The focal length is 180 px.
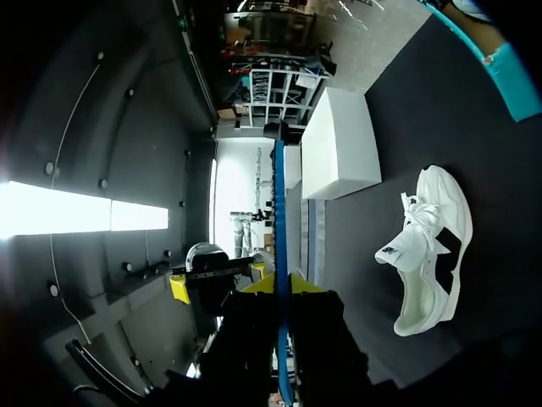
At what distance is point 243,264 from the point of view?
0.918 feet

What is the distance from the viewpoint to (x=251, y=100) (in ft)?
10.934

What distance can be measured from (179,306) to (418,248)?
5.019m

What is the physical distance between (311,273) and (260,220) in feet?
2.707

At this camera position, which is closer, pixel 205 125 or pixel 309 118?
pixel 309 118

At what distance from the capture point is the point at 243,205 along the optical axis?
448.9 centimetres

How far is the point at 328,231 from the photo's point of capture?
859mm

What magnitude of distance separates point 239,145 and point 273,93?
172.7 centimetres

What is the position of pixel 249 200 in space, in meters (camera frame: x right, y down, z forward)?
(-0.878, -0.210, 4.501)

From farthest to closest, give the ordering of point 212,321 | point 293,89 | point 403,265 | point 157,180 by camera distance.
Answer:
point 212,321
point 293,89
point 157,180
point 403,265

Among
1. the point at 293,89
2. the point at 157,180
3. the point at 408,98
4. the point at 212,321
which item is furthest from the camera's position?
the point at 212,321

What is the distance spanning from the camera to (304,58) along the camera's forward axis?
230.1 centimetres

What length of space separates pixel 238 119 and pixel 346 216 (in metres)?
4.961

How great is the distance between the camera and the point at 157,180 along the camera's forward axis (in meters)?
3.076

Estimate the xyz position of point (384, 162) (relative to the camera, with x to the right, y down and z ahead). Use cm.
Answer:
(27.5, -12.6, 41.7)

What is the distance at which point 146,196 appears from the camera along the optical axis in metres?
2.758

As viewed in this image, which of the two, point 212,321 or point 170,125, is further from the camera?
point 212,321

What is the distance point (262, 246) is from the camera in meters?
4.455

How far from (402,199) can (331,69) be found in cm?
311.9

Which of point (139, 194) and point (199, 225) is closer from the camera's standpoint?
point (139, 194)

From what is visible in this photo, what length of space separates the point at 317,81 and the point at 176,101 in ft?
10.086

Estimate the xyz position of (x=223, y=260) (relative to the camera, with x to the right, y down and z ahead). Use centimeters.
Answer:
(-9.9, 8.6, 27.5)

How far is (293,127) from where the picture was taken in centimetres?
357.0
